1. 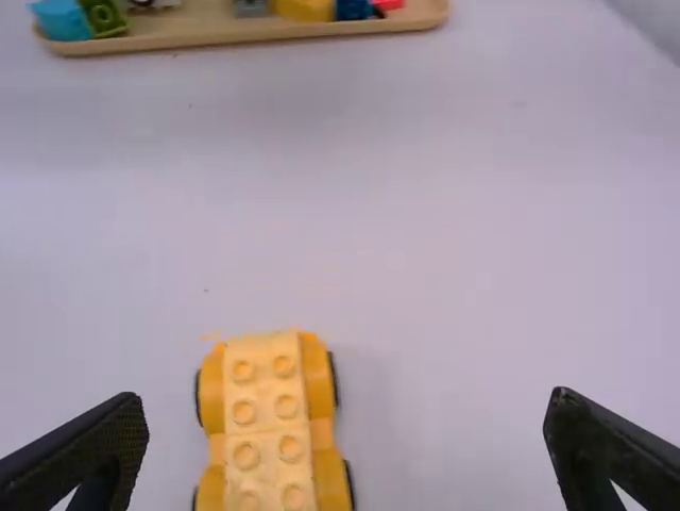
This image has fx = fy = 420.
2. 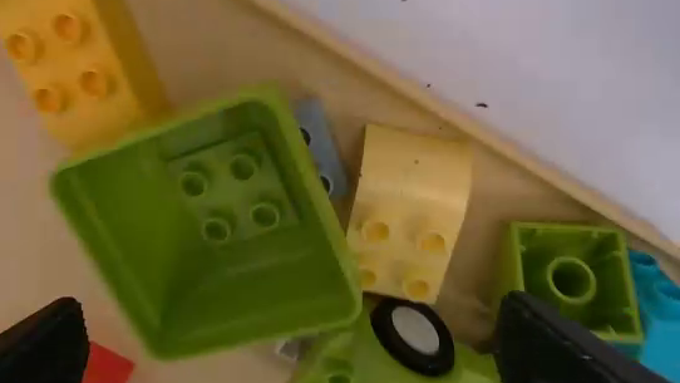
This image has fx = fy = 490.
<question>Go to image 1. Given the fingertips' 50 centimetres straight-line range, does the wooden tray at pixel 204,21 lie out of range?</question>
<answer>no</answer>
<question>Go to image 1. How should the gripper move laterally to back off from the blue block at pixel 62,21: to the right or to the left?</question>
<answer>right</answer>
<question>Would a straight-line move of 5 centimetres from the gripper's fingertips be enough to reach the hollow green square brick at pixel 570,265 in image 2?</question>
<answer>no</answer>
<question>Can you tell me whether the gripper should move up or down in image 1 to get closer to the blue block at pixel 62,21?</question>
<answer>up</answer>
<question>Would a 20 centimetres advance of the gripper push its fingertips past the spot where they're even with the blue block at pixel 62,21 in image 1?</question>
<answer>no</answer>
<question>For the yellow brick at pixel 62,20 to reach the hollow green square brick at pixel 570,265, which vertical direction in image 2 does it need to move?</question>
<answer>down</answer>
